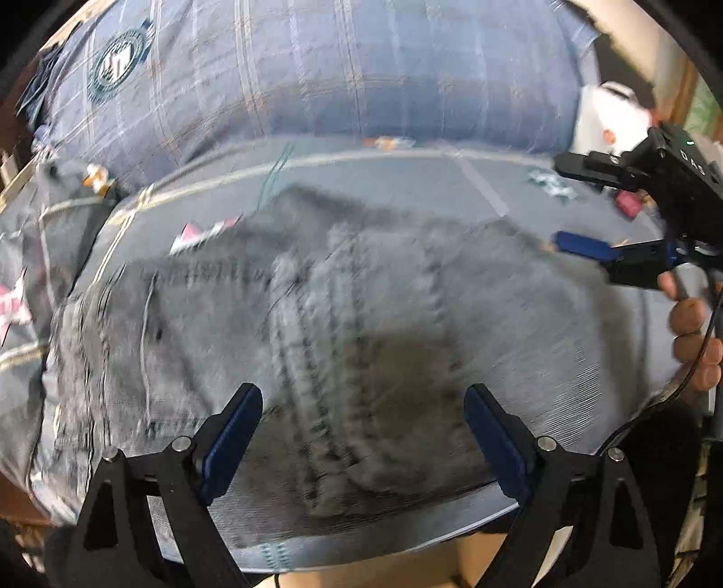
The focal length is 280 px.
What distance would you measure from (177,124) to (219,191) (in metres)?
0.186

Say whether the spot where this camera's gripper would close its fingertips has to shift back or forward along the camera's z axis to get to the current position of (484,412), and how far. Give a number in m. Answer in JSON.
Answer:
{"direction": "back", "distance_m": 0.041}

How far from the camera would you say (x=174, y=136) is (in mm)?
318

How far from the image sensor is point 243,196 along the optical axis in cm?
30.0

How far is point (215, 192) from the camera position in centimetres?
31.1

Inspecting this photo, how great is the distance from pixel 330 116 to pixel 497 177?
28.3 cm

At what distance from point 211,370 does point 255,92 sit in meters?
0.414

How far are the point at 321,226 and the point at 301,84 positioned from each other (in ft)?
1.014

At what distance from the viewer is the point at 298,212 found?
217mm

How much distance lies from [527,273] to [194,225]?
353 mm

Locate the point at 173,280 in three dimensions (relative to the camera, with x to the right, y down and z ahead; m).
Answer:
(-0.157, -0.025, 0.198)

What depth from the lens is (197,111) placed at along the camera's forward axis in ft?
1.001

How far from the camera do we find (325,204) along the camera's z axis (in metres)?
0.222

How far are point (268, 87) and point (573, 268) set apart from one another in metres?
0.479

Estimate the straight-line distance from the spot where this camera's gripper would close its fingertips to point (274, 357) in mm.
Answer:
67

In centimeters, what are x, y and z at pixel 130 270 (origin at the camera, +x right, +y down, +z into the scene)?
(-21.7, -3.8, 19.7)

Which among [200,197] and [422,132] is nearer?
[200,197]

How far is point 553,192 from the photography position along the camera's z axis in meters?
0.326

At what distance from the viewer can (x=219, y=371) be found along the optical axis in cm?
16.4

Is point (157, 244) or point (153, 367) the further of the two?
point (157, 244)

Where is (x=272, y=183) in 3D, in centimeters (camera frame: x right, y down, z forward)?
(-10.8, -15.8, 31.2)

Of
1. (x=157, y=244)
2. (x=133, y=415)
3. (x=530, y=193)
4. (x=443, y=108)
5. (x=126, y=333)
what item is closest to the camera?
(x=133, y=415)

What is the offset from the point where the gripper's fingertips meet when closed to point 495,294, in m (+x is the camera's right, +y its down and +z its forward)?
(0.107, -0.047, 0.069)

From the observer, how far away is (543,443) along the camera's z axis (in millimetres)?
65

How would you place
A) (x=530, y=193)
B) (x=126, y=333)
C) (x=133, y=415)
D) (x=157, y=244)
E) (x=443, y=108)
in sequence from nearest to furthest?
(x=133, y=415) < (x=126, y=333) < (x=157, y=244) < (x=530, y=193) < (x=443, y=108)

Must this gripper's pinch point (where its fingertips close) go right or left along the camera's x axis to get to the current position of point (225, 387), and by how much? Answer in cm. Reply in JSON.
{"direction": "left", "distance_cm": 8.5}

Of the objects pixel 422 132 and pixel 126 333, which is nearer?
pixel 126 333
